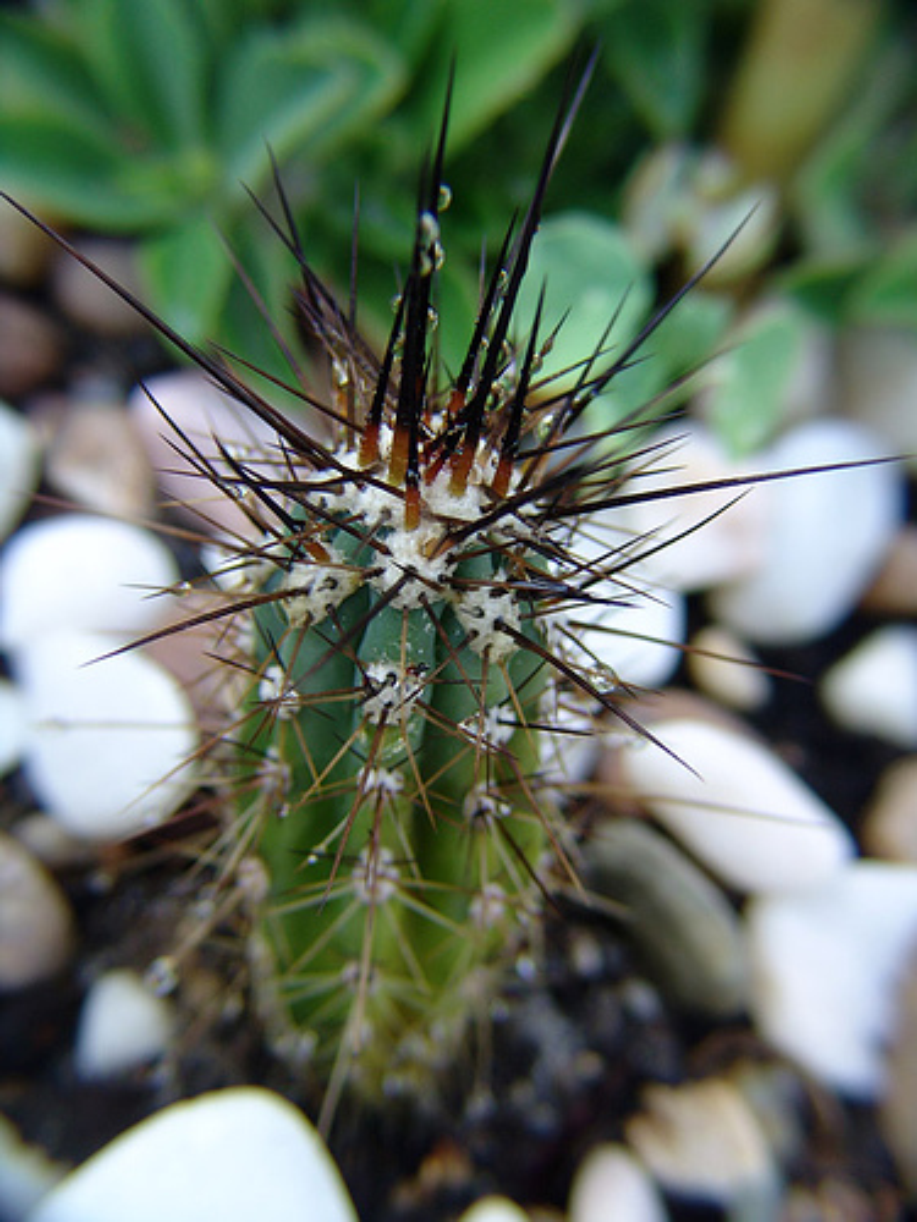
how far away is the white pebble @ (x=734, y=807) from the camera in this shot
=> Around 9.7 in
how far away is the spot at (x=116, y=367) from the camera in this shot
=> Around 12.0 in
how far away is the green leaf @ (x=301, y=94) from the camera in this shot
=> Around 10.5 in
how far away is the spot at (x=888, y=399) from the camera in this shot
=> Around 12.3 in
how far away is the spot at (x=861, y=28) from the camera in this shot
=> Around 11.8 in
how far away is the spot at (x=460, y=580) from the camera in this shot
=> Around 6.9 in
